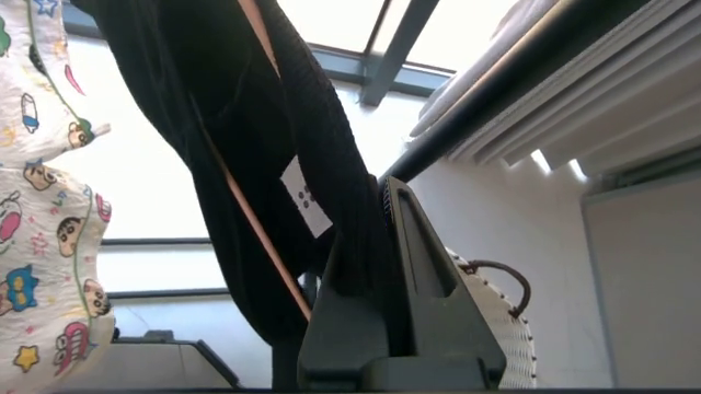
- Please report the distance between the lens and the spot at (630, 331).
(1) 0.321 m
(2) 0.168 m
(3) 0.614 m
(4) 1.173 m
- 4
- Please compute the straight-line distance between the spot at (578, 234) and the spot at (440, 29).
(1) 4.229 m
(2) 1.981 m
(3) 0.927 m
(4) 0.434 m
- 3
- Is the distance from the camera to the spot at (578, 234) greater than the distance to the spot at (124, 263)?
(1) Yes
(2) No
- 1
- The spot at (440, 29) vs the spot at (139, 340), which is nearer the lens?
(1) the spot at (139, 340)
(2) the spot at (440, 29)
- 1
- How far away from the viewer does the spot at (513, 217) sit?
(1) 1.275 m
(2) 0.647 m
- 1
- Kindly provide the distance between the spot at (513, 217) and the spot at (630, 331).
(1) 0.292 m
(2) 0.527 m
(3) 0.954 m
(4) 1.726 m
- 2
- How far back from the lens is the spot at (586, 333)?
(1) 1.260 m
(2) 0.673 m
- 1
